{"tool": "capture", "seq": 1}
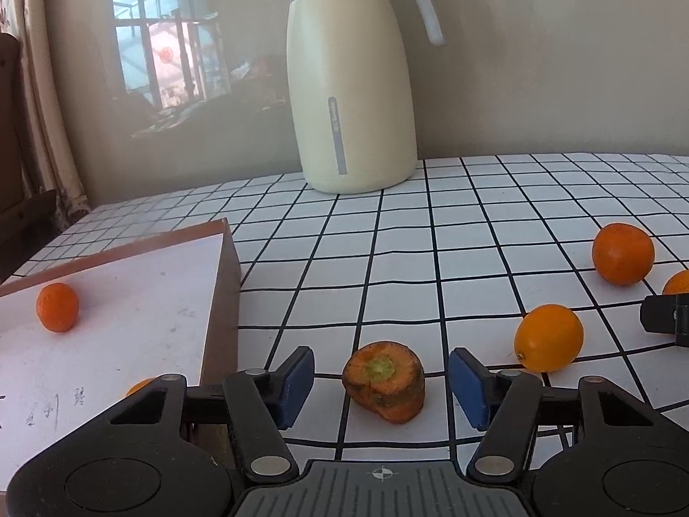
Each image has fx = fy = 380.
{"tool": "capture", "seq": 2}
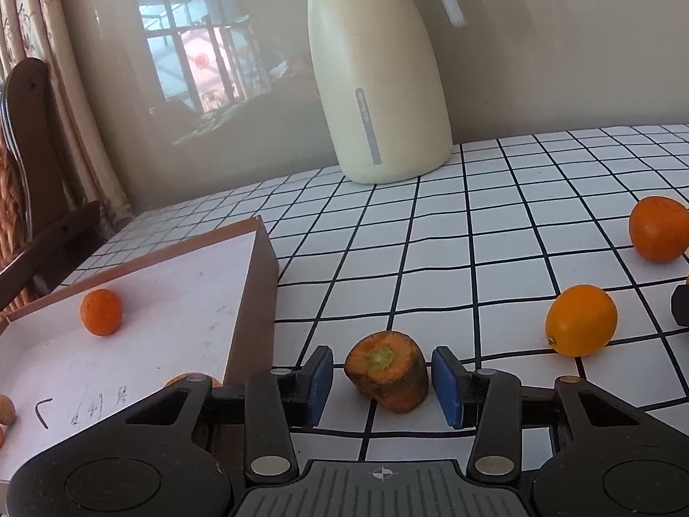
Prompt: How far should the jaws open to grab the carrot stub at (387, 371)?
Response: To fit around the carrot stub at (387, 371), the fingers should spread 3.7 cm.

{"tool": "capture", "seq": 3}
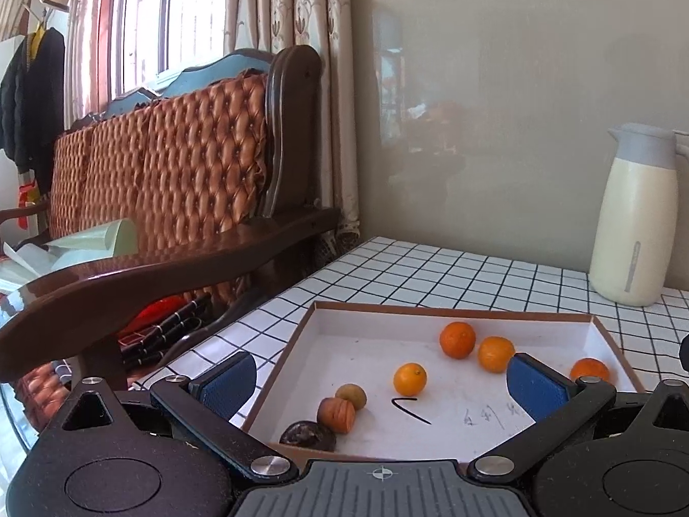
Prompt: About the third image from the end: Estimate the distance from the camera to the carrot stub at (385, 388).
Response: The carrot stub at (385, 388) has a depth from the camera of 14.7 cm.

